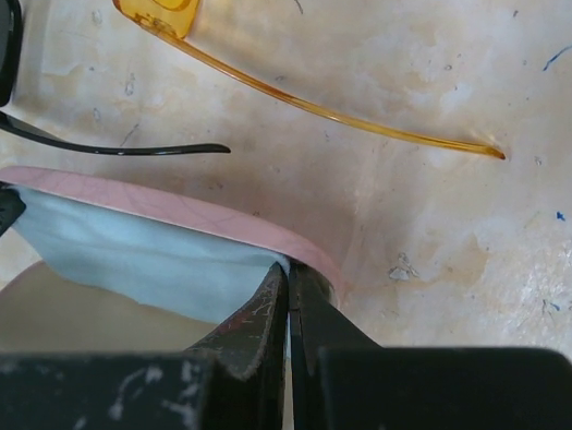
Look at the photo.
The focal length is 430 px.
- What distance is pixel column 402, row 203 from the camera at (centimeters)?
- 17.2 cm from the camera.
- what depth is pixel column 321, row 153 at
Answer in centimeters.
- It's roughly 18.1 cm from the lens.
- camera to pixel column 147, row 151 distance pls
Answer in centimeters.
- It's 20.9 cm away.
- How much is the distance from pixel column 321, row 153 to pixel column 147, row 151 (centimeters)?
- approx 8.7 cm
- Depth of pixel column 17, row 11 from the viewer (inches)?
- About 8.8 in.
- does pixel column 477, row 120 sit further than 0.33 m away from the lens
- no
